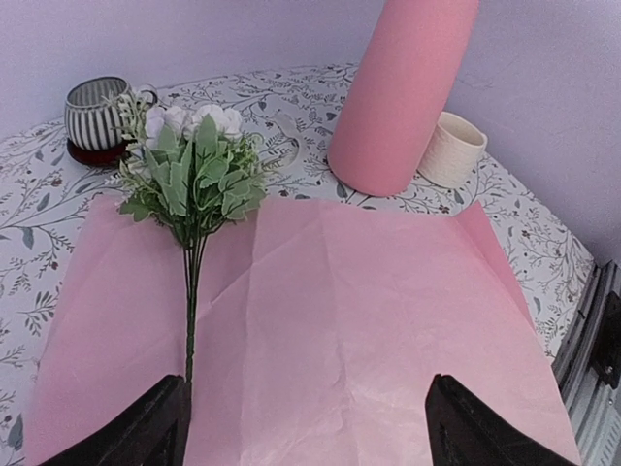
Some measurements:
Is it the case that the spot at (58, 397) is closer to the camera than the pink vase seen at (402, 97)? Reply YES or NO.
YES
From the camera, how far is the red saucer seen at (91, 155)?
35.1 cm
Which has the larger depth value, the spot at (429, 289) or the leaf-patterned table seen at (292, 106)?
The leaf-patterned table seen at (292, 106)
